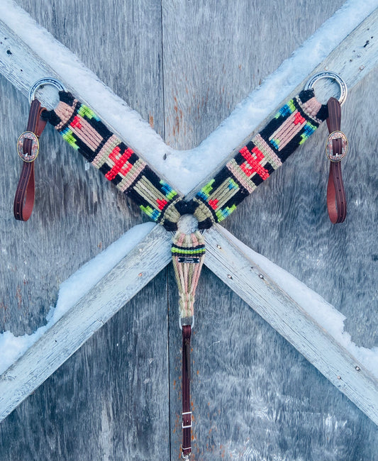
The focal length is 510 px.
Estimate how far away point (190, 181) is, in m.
1.037
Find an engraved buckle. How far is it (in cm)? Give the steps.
Position in the image: (330, 147)
Opposite edges: (334, 162), (337, 130)
Size in the image = √((337 - 334)² + (162 - 130)²) = 32 px
Physical size ≈ 6.4 cm
Distance from the camera = focal length × physical size / size in the image = 510 × 6.4 / 32 = 102.0 cm
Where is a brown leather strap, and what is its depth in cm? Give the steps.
Position in the image: (186, 393)
Opposite edges: (186, 325), (186, 458)
Size in the image = 458 - 325 = 133 px
Physical size ≈ 28.0 cm
Distance from the camera = focal length × physical size / size in the image = 510 × 28.0 / 133 = 107.4 cm
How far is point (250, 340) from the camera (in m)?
1.124
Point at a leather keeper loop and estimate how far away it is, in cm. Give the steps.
Position in the image: (335, 163)
Opposite edges: (334, 98), (335, 223)
Size in the image = √((335 - 334)² + (223 - 98)²) = 125 px
Physical size ≈ 24.8 cm
Distance from the camera = focal length × physical size / size in the image = 510 × 24.8 / 125 = 101.2 cm
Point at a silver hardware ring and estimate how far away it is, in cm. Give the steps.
Position in the image: (329, 76)
Opposite edges: (311, 76), (347, 90)
Size in the image = √((347 - 311)² + (90 - 76)²) = 39 px
Physical size ≈ 7.3 cm
Distance from the camera = focal length × physical size / size in the image = 510 × 7.3 / 39 = 95.5 cm
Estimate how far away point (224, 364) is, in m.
1.132
